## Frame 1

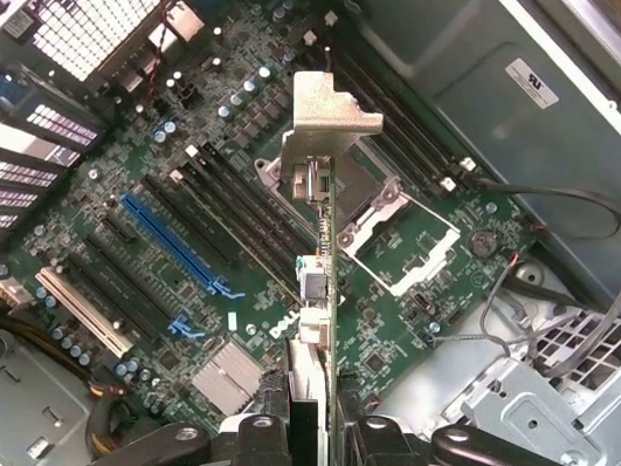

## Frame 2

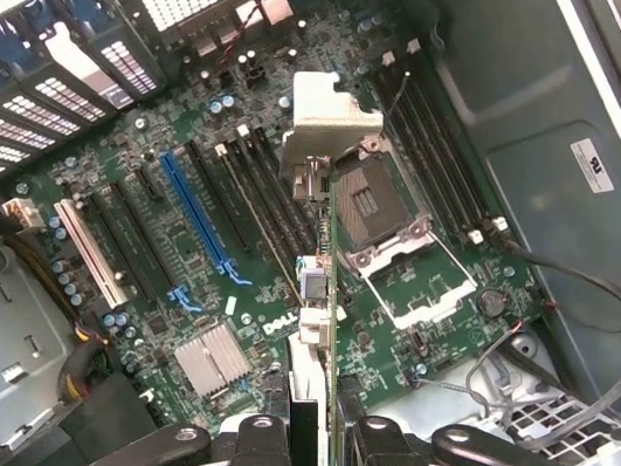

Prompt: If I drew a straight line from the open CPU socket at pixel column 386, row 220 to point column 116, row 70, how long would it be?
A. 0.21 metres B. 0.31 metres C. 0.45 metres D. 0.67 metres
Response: A

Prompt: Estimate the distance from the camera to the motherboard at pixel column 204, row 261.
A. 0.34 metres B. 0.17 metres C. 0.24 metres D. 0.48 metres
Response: A

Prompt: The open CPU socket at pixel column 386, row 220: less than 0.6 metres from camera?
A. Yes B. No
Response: A

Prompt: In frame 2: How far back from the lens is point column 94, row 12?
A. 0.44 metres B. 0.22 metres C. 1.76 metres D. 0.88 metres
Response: B

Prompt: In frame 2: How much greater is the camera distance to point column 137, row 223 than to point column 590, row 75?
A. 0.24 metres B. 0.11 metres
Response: B

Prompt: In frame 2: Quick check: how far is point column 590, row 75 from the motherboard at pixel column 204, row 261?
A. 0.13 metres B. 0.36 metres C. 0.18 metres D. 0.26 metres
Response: D

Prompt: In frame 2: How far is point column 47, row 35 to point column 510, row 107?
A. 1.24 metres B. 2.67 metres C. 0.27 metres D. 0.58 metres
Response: C

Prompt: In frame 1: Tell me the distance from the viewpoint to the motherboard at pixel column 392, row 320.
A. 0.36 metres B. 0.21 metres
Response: A

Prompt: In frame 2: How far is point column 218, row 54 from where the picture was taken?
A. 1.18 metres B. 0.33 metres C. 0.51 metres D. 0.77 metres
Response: B

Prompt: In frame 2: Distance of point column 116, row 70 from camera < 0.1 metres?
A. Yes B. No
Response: B

